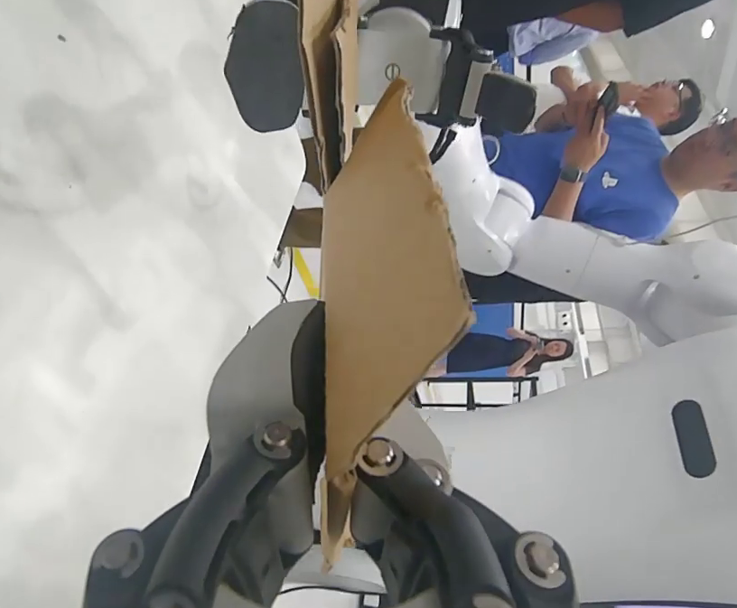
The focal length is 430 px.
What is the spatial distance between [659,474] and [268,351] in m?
0.39

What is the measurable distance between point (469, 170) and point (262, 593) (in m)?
0.46

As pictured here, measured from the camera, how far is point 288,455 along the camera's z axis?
0.274 ft

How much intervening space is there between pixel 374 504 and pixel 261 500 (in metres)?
0.02

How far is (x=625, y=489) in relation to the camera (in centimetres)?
37.0

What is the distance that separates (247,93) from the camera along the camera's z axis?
21.9 cm

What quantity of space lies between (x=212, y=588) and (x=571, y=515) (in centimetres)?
41.3

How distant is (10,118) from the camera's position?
0.25m

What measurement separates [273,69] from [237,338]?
1.160 feet

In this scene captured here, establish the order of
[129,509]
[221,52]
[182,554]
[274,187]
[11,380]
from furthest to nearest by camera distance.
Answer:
[274,187]
[221,52]
[129,509]
[11,380]
[182,554]

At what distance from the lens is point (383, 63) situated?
245 mm

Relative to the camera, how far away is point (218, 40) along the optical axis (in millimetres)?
498

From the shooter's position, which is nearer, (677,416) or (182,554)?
(182,554)

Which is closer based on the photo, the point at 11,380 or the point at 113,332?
the point at 11,380

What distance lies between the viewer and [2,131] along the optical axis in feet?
0.81

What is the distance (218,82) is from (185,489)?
1.465 feet

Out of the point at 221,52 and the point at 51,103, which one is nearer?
the point at 51,103

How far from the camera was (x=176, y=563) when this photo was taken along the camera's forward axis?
0.06 meters

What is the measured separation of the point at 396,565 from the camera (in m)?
0.08

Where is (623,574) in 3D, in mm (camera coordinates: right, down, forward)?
(216, 227, 353)

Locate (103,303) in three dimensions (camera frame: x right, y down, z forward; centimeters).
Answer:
(-20.4, -0.2, 31.6)

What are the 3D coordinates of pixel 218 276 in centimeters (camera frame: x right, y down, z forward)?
(-16.9, -3.1, 47.8)

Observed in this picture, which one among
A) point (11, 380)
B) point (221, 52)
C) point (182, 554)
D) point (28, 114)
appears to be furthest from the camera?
point (221, 52)
